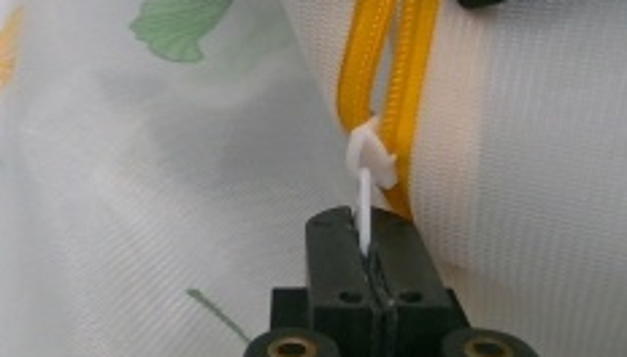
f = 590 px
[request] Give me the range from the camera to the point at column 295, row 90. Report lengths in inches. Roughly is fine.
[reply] 7 in, roughly.
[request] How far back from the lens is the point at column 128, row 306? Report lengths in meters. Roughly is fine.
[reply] 0.13 m.
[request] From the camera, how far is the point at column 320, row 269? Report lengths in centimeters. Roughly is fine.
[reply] 8 cm or so.
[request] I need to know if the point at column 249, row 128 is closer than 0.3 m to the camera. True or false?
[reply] True
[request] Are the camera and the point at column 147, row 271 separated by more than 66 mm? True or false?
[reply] True
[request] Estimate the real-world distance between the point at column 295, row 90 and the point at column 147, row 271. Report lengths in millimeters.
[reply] It comes to 74 mm.
